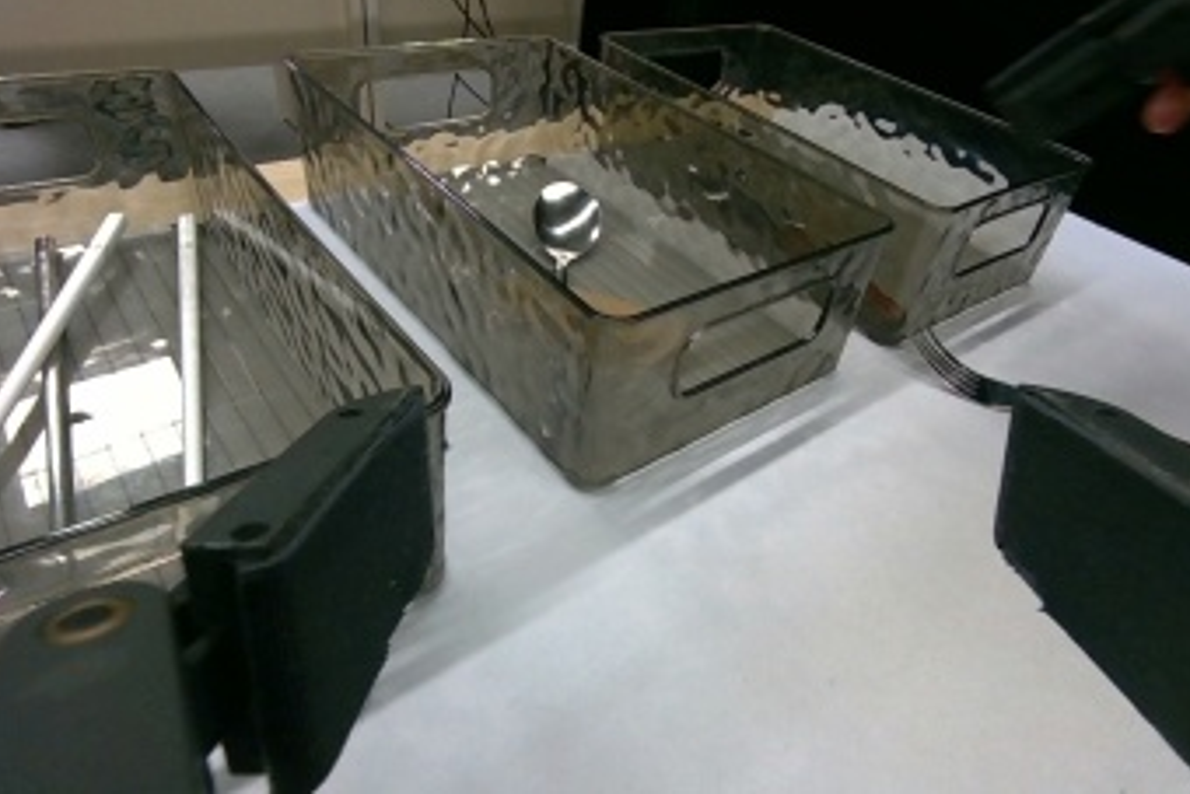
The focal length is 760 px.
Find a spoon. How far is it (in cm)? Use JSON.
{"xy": [568, 208], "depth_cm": 39.0}
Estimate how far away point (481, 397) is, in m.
0.306
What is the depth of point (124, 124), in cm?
33.1
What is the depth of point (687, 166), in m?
0.393
